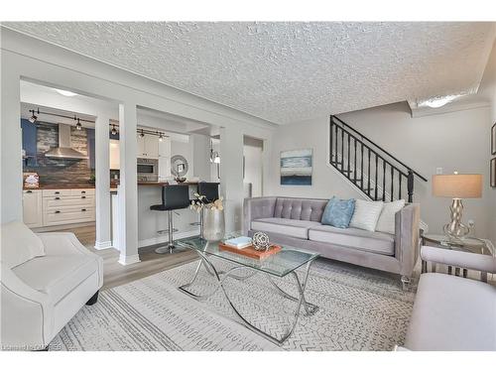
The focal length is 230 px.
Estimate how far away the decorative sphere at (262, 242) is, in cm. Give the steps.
Edges: (261, 231), (261, 251)
Actual size ≈ 17.9 cm
Apparent size = 251 - 231 = 20 px
Distance from the camera = focal length × actual size / apparent size = 230 × 17.9 / 20 = 205.8 cm
